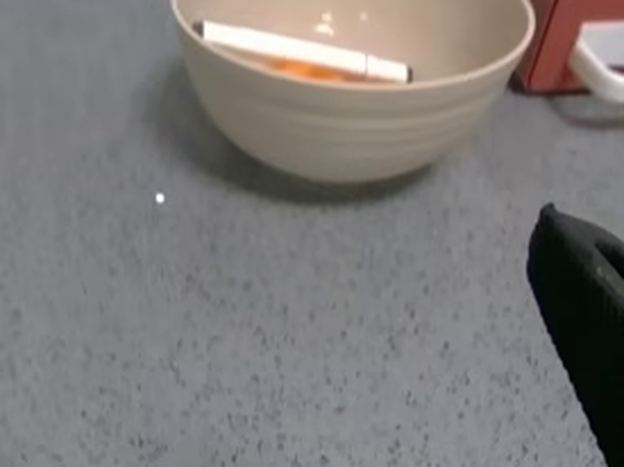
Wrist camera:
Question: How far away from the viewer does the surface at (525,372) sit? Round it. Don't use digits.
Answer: Thirty-six centimetres

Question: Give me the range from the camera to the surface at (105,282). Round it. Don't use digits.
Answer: Thirty-seven centimetres

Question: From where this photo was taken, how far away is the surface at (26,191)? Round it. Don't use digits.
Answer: Forty-two centimetres

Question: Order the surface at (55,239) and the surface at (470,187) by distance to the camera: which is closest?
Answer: The surface at (55,239)

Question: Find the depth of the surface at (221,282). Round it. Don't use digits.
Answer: Thirty-eight centimetres

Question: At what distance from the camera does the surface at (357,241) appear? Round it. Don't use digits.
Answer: Forty-two centimetres

